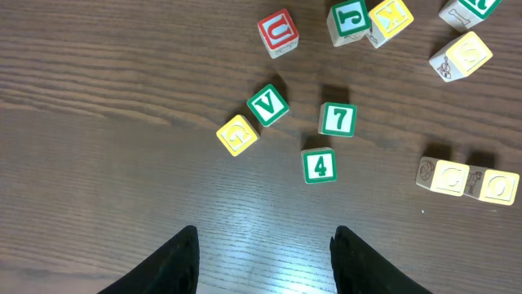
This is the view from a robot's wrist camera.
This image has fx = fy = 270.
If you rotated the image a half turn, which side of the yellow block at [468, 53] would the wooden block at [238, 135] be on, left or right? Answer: Right
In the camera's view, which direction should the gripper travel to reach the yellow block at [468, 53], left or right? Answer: Right
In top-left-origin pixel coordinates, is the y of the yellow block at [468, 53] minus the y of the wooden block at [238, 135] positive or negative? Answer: Negative
